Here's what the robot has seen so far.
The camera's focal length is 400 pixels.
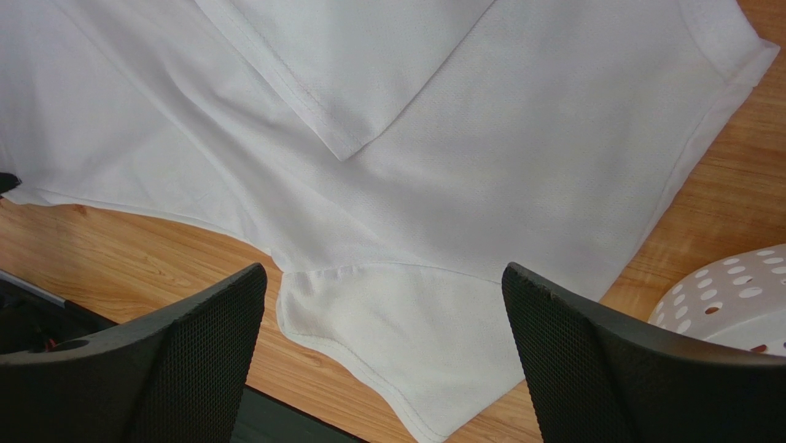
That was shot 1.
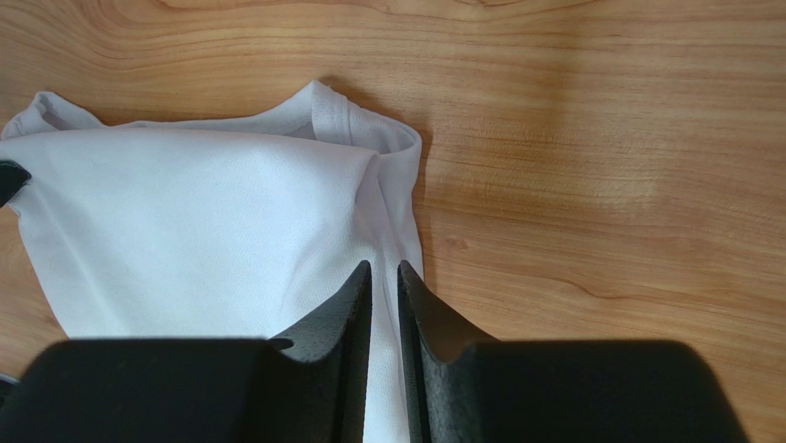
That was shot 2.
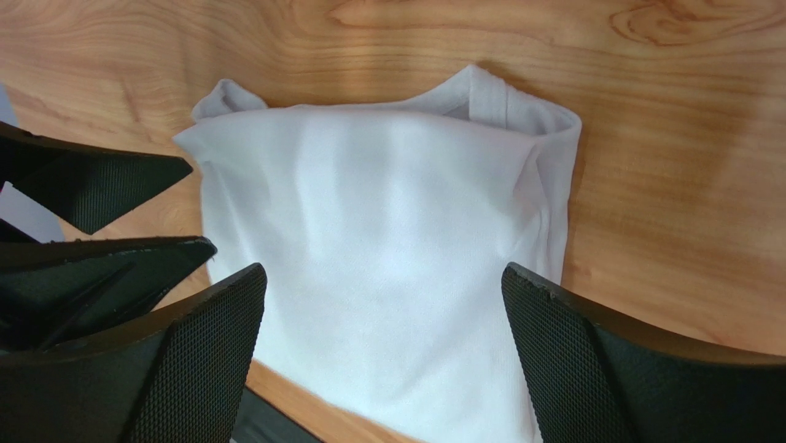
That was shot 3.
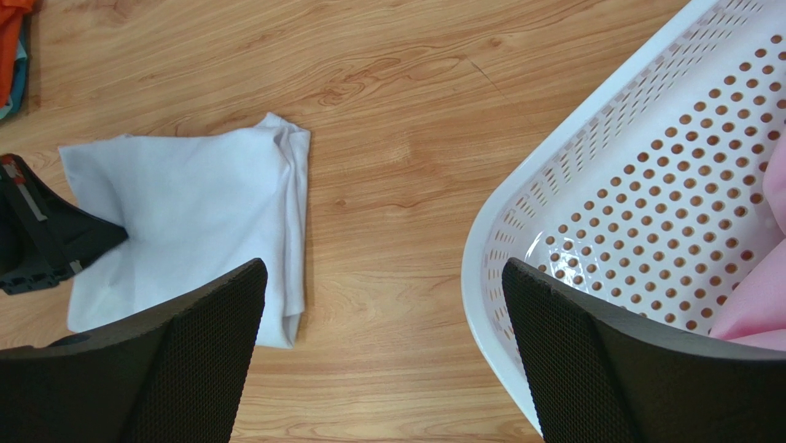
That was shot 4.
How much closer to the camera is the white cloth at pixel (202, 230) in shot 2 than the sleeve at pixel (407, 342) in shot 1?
7.2 cm
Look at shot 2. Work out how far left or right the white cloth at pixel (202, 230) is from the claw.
Left by 8.8 cm
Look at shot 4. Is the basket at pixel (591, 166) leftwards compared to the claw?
No
